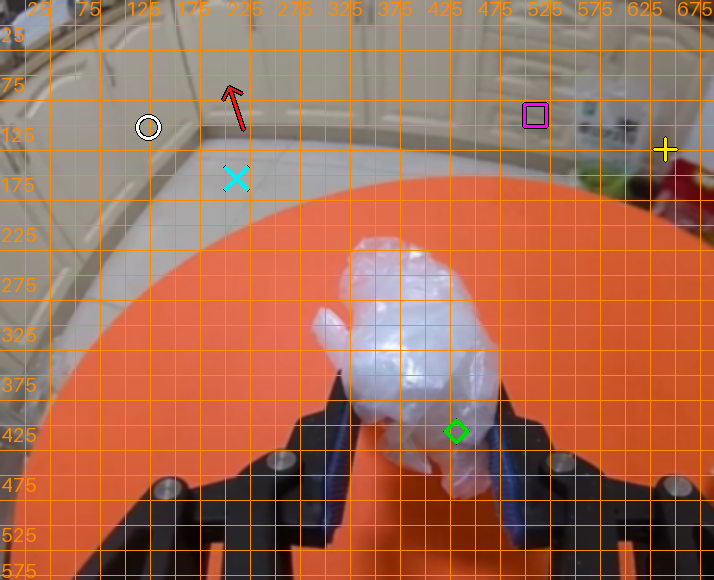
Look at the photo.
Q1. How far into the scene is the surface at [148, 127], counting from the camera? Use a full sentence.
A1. The camera sees the surface at [148, 127] at a depth of 4.3 ft.

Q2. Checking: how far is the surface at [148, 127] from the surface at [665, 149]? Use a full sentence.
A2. The segment joining the surface at [148, 127] and the surface at [665, 149] has a length of 6.1 ft.

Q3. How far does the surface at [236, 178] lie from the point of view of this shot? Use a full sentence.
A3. Relative to the camera, the surface at [236, 178] sits at a depth of 4.6 ft.

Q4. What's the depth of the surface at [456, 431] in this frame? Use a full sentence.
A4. The camera is separated from the surface at [456, 431] by 0.3 ft.

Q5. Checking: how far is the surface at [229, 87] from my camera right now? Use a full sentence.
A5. The depth of the surface at [229, 87] is 4.5 ft.

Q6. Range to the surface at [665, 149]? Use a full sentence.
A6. In this image, the depth of the surface at [665, 149] is roughly 3.3 ft.

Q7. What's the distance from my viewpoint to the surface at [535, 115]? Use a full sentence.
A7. The surface at [535, 115] has a depth from the camera of 3.7 ft.

